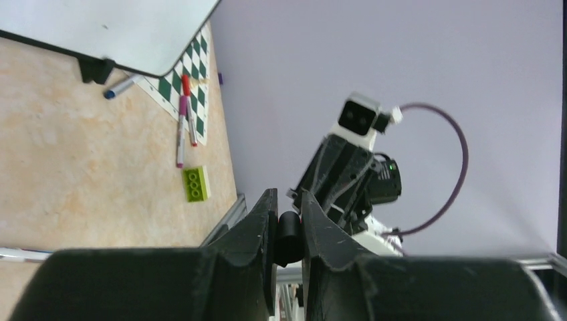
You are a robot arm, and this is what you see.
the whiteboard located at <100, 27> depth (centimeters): 28.2
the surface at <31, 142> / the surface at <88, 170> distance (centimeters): 6.8
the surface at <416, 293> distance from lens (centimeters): 3.1
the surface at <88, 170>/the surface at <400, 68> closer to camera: surface at <88, 170>
